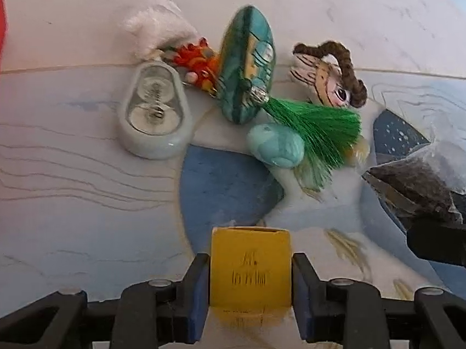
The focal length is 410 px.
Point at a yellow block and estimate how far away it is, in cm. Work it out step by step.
Pixel: (249, 276)
Opposite edges: (250, 312), (251, 227)
Span in the image = √((251 − 250)² + (312 − 227)²) = 85 px
Real span ≈ 3.0 cm
Depth = focal length × real span ÷ span in the image = 410 × 3.0 ÷ 85 = 14.5 cm
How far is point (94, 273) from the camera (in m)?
0.20
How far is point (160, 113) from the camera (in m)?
0.26
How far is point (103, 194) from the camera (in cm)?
23.2
